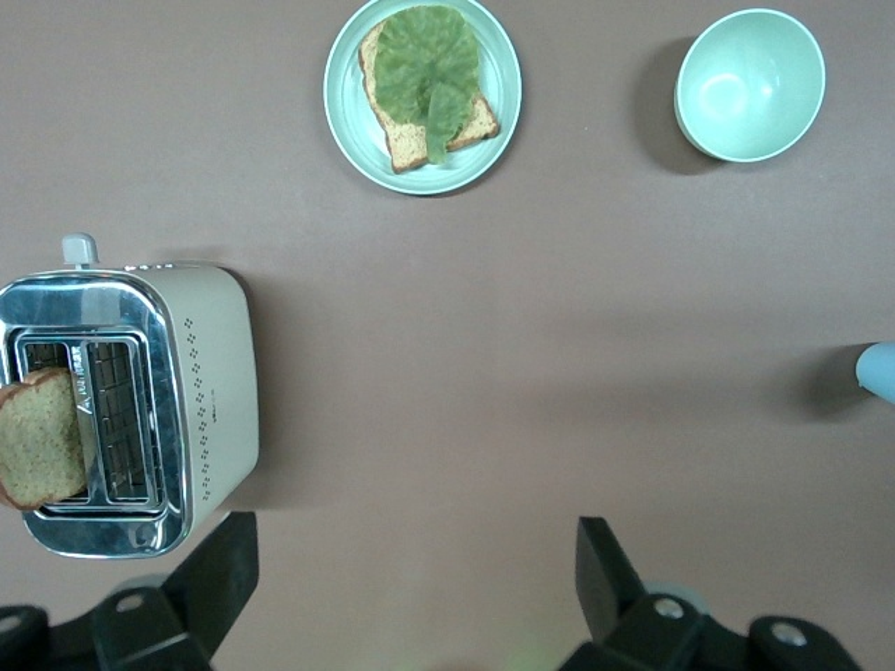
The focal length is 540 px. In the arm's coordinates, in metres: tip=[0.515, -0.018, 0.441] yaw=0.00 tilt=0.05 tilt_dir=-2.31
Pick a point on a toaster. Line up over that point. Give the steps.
Toaster: pixel (150, 338)
Going straight down, the gripper lands at: (457, 345)
Gap right in the image: about -0.243 m
Gap up in the image: about 0.032 m
Image right, in the arm's axes = (cos(yaw), sin(yaw)) = (cos(0.00), sin(0.00)) = (1.000, 0.000)
Image up, in the arm's axes = (-sin(yaw), cos(yaw)) = (0.000, 1.000)
Move = gap right * image right + gap up * image up = -0.243 * (1.000, 0.000) + 0.032 * (0.000, 1.000) = (-0.243, 0.032) m
New position = tip + move = (0.515, -0.018) + (-0.243, 0.032) = (0.272, 0.014) m
Length of the move = sqrt((-0.243)^2 + 0.032^2) = 0.245 m
Already lined up (within 0.02 m)? 0.245 >= 0.02, so no
